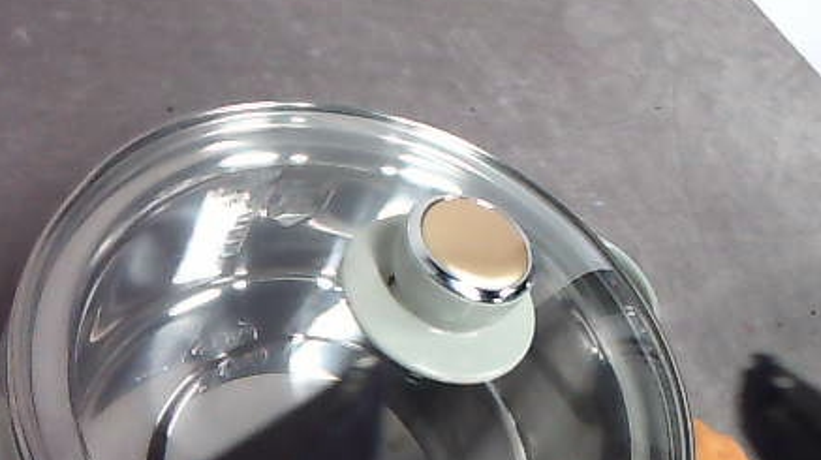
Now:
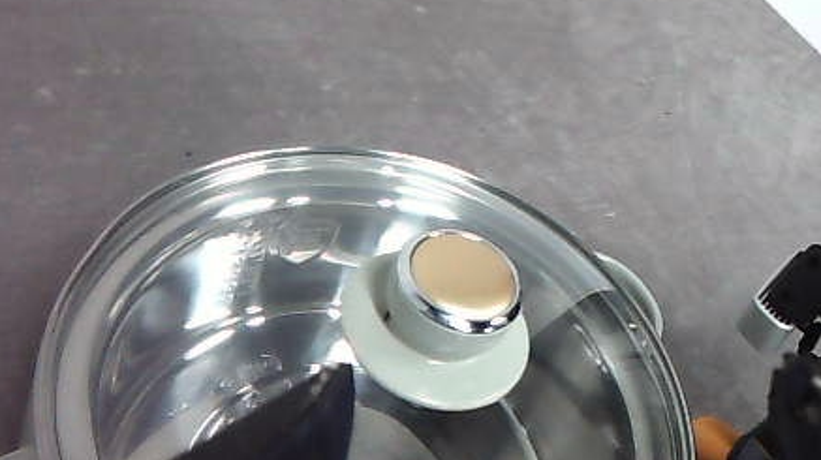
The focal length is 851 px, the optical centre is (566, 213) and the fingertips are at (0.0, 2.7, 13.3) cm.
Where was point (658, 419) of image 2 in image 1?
[655, 405]
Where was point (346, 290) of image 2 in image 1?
[345, 253]
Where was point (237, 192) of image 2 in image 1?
[237, 143]
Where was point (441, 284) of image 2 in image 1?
[452, 249]
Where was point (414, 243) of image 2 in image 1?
[425, 204]
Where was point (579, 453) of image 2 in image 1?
[568, 439]
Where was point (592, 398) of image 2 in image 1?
[583, 386]
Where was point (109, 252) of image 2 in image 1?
[95, 196]
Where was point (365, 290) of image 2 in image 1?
[368, 252]
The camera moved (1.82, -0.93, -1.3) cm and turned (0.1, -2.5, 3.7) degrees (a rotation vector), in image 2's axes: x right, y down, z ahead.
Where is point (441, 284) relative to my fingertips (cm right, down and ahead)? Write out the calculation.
Match in image 1: (452, 249)
Lens distortion: small
Corrected for the turn = (452, 249) rotated by (-0.1, 2.5, -3.7) degrees = (492, 256)
Disparity in x = 492 - 441 = 51 px
Pixels from centre = 492 - 566 = -74 px
Depth = (focal length * move right - pixels from centre * move ahead) / disparity = (851 * 1.82 - (-74) * (-1.3)) / 51 = (1548.82 - 96.2) / 51 = 1452.62 / 51 = 28.5 cm
Right of the camera = (x - centre x) * depth / focal length = (441 - 566) * 28.5 / 851 = -4.2 cm
Down from the camera = (y - centre y) * depth / focal length = (284 - 213) * 28.5 / 851 = 2.4 cm
Offset = (right, down, depth) - fingertips = (-4.2, 2.4, 28.5) - (0.0, 2.7, 13.3) = (-4.2, -0.3, 15.2) cm
Between the fingers? no
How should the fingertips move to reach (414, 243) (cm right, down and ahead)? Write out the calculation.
Match in image 1: (425, 204)
Lens distortion: small
Corrected for the turn = (425, 204) rotated by (-0.1, 2.5, -3.7) degrees = (463, 213)
Disparity in x = 463 - 414 = 49 px
Pixels from centre = 463 - 566 = -103 px
Depth = (focal length * move right - pixels from centre * move ahead) / disparity = (851 * 1.82 - (-103) * (-1.3)) / 49 = (1548.82 - 133.9) / 49 = 1414.92 / 49 = 28.9 cm
Right of the camera = (x - centre x) * depth / focal length = (414 - 566) * 28.9 / 851 = -5.2 cm
Down from the camera = (y - centre y) * depth / focal length = (243 - 213) * 28.9 / 851 = 1.0 cm
Offset = (right, down, depth) - fingertips = (-5.2, 1.0, 28.9) - (0.0, 2.7, 13.3) = (-5.2, -1.7, 15.6) cm
Between the fingers? no
